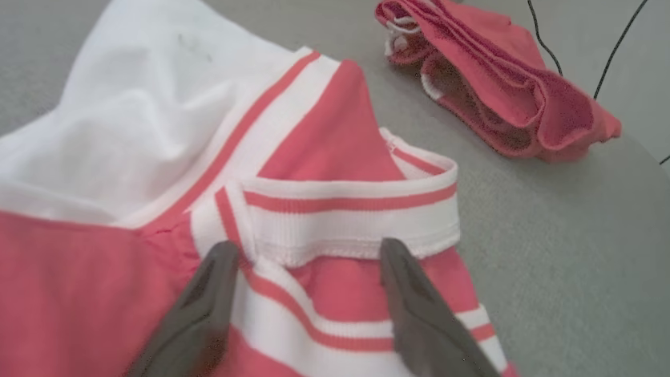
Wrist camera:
Operator: What depth does the camera see the surface at (18, 58) at, in cm?
Robot: Roughly 16.9 cm
Operator: What depth does the camera see the surface at (499, 311) at, in cm?
Robot: Roughly 17.4 cm
Operator: What depth does the camera see the surface at (573, 225) at, in cm?
Robot: Roughly 24.9 cm
Operator: What depth does the camera see the surface at (563, 222) at, in cm?
Robot: Roughly 24.7 cm
